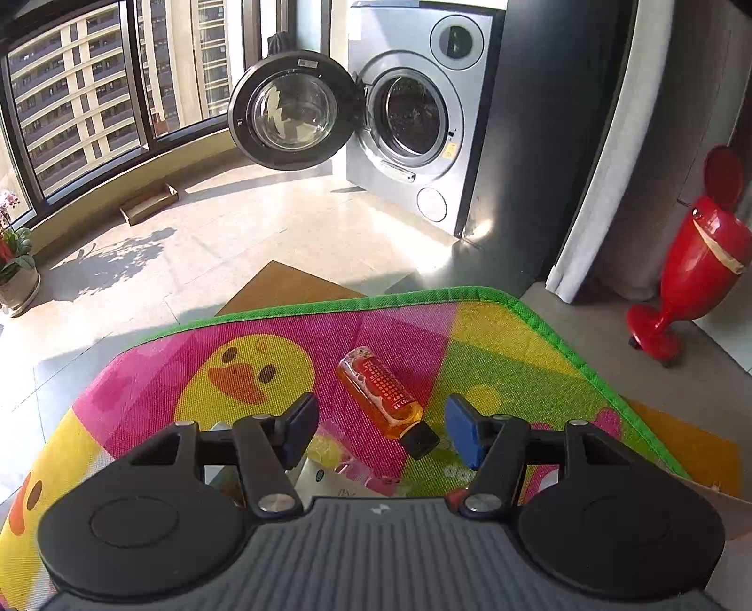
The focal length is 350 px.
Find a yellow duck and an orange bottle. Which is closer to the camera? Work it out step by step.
Yellow duck: at (254, 374), depth ≈ 23.6 cm
Orange bottle: at (390, 406), depth ≈ 20.3 cm
Depths: 20.3 < 23.6
Closer to the camera: orange bottle
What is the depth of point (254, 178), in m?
1.59
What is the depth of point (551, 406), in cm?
23.0
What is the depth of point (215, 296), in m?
1.06
